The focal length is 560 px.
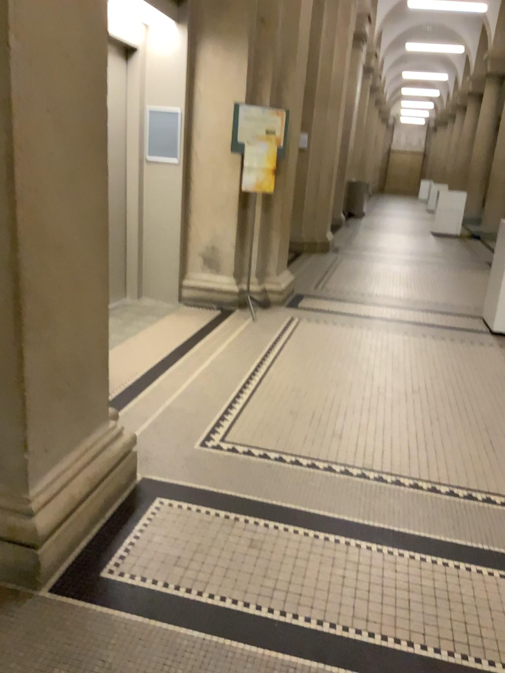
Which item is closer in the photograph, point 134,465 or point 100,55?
point 100,55

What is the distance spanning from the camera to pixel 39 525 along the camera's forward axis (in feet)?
5.93

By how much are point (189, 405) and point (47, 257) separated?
163 cm

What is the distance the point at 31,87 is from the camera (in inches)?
61.5

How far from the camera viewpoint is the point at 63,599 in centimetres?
178

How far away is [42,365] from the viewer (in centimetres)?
182

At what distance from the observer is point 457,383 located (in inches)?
152

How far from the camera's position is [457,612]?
1.85 m

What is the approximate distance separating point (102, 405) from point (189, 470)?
54cm

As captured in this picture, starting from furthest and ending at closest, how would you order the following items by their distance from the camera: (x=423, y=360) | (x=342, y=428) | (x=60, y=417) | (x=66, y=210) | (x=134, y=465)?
1. (x=423, y=360)
2. (x=342, y=428)
3. (x=134, y=465)
4. (x=60, y=417)
5. (x=66, y=210)

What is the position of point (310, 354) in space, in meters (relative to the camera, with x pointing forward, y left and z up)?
(4.20, -0.43, -0.15)

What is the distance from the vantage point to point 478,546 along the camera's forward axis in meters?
2.18

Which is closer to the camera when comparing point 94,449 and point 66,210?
point 66,210

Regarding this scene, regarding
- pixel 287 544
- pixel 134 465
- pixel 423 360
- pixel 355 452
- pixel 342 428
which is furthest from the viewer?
pixel 423 360

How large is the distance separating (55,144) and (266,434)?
5.90ft

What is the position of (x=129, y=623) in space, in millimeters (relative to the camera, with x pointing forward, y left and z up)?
(1714, 381, -881)

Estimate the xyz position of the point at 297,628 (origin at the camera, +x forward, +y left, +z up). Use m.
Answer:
(1.73, -0.13, -0.91)

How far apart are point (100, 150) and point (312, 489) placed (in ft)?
5.40

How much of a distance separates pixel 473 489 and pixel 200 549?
1.30 meters

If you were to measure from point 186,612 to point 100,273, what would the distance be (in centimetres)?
121

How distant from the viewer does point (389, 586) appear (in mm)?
1945

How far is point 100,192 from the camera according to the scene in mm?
2016

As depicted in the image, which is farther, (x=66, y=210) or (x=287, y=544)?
(x=287, y=544)
